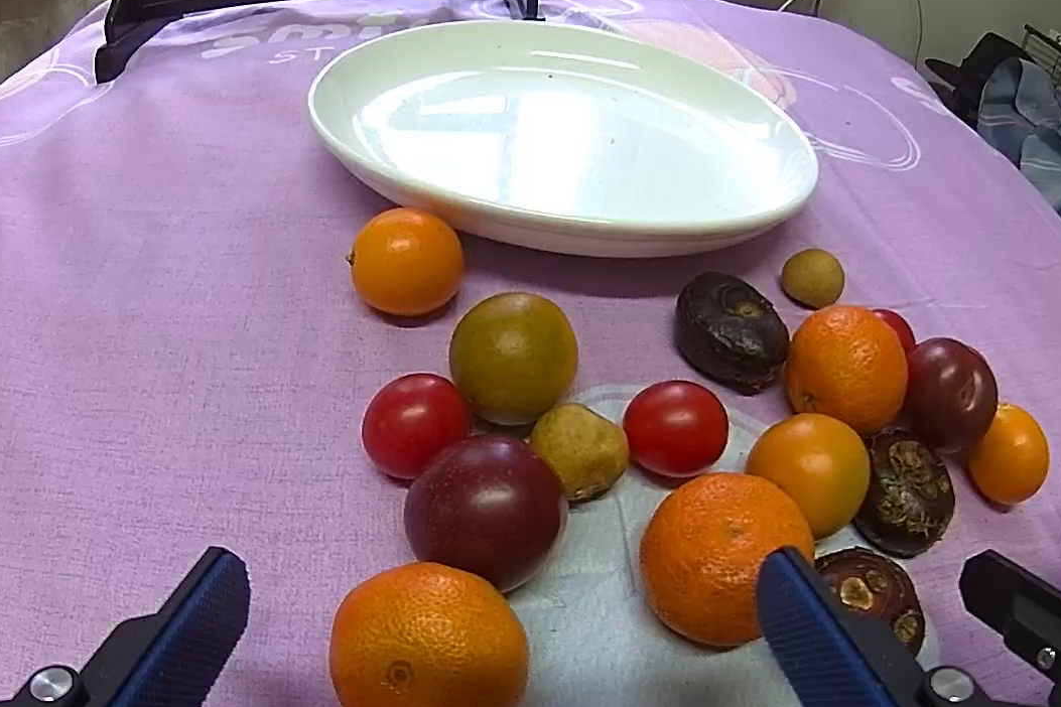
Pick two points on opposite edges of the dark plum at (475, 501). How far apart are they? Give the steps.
True size ~ 3.5 cm
Endpoints: (415, 478), (559, 534)
Apparent size = sqrt((559 - 415)**2 + (534 - 478)**2) = 155 px
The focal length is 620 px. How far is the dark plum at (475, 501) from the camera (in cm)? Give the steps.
Depth = focal length * true size / apparent size = 620 * 3.5 / 155 = 14.0 cm
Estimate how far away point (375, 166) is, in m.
0.213
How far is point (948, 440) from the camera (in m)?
0.168
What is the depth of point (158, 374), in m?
0.189
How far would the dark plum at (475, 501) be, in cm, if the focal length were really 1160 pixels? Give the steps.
Depth = focal length * true size / apparent size = 1160 * 3.5 / 155 = 26.2 cm
